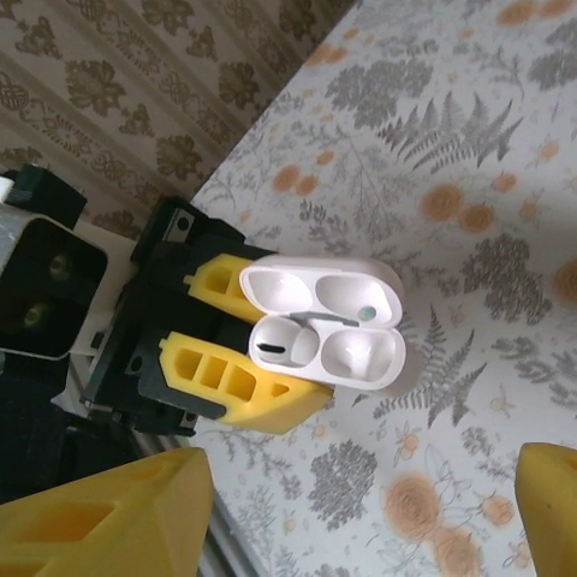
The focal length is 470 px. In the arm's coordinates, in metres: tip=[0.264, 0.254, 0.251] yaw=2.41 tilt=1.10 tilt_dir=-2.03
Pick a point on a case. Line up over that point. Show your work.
Case: pixel (326, 329)
Going straight down, the gripper lands at: (558, 549)
Error right in the picture ≈ -0.029 m
Error up in the picture ≈ 0.053 m
Picture right, in the arm's axes = (cos(yaw), sin(yaw)) = (cos(2.41), sin(2.41)) = (-0.744, 0.668)
Picture up, in the arm's axes = (-sin(yaw), cos(yaw)) = (-0.668, -0.744)
Move = error right × picture right + error up × picture up = -0.029 × (-0.744, 0.668) + 0.053 × (-0.668, -0.744) = (-0.014, -0.059) m
New position = tip + move = (0.264, 0.254) + (-0.014, -0.059) = (0.250, 0.195) m
Length of the move = √((-0.014)² + (-0.059)²) = 0.061 m
Already lined up (within 0.02 m)? 0.061 ≥ 0.02, so no
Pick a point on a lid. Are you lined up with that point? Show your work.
Lid: pixel (358, 291)
Going straight down, the gripper lands at: (558, 549)
Error right in the picture ≈ -0.011 m
Error up in the picture ≈ 0.056 m
Picture right, in the arm's axes = (cos(yaw), sin(yaw)) = (cos(2.41), sin(2.41)) = (-0.744, 0.668)
Picture up, in the arm's axes = (-sin(yaw), cos(yaw)) = (-0.668, -0.744)
Move = error right × picture right + error up × picture up = -0.011 × (-0.744, 0.668) + 0.056 × (-0.668, -0.744) = (-0.029, -0.049) m
New position = tip + move = (0.264, 0.254) + (-0.029, -0.049) = (0.235, 0.205) m
Length of the move = √((-0.029)² + (-0.049)²) = 0.057 m
Lined up (within 0.02 m)? 0.057 ≥ 0.02, so no
